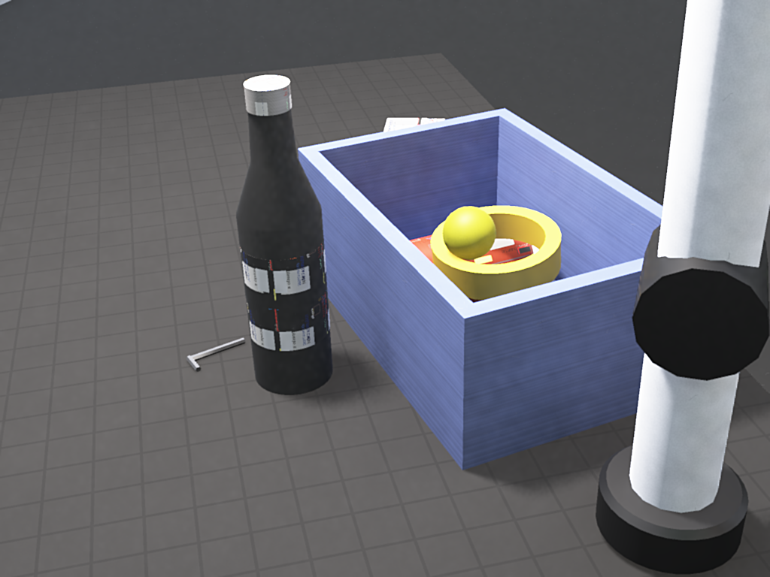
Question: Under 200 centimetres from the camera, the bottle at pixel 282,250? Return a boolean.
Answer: true

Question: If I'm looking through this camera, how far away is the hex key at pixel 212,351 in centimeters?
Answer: 79.0 centimetres

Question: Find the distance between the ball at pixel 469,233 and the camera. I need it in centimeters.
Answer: 72.3 centimetres

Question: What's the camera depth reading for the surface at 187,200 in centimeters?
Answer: 104.2 centimetres

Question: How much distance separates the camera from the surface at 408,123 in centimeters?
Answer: 113.6 centimetres

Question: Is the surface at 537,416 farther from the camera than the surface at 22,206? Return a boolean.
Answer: false

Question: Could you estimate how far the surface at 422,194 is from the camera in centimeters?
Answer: 90.0 centimetres

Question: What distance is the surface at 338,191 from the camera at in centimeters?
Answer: 77.0 centimetres

